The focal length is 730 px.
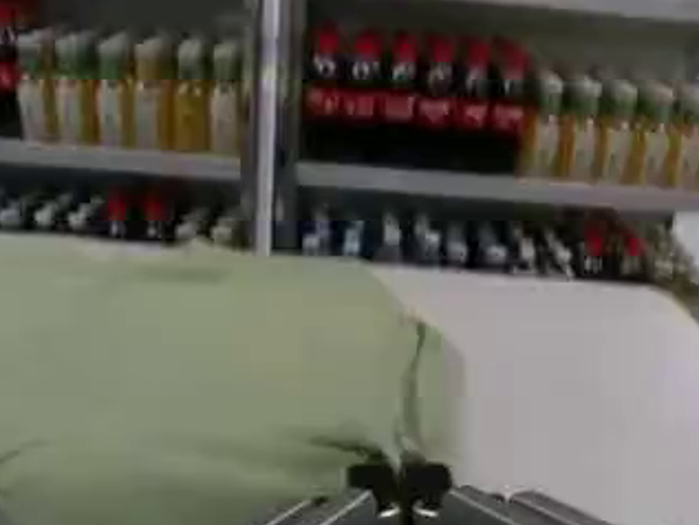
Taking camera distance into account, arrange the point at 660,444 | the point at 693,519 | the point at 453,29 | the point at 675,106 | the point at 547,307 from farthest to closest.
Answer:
the point at 453,29
the point at 675,106
the point at 547,307
the point at 660,444
the point at 693,519

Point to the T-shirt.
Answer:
(62, 380)

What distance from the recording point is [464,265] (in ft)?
5.019

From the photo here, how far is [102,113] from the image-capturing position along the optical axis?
1.431m

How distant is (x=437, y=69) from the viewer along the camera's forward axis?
1407 millimetres

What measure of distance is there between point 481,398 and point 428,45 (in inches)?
43.63

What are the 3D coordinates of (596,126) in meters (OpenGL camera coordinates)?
(0.475, 0.259, -1.406)

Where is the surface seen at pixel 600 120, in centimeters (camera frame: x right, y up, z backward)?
(48.6, 27.3, -141.4)

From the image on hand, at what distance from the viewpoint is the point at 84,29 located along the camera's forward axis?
153.6cm

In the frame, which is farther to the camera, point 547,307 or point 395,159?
point 395,159

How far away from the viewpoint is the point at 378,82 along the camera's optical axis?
1.415 m

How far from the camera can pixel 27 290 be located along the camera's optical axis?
2.053ft

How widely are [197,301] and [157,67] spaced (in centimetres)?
93.5

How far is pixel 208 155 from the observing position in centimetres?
144.9

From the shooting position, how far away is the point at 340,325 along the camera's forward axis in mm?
589

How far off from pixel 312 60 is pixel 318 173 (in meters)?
0.206

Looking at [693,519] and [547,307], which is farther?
[547,307]

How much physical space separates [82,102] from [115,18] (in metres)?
0.317
